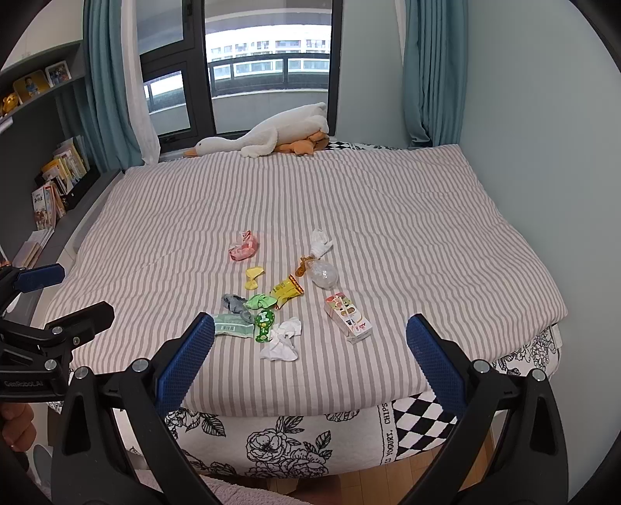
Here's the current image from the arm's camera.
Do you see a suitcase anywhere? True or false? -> false
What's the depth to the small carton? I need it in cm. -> around 50.5cm
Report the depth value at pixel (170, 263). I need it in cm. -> around 65.3cm
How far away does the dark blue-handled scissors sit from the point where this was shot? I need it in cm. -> not in frame
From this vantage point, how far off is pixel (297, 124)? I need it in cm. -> around 105.2cm
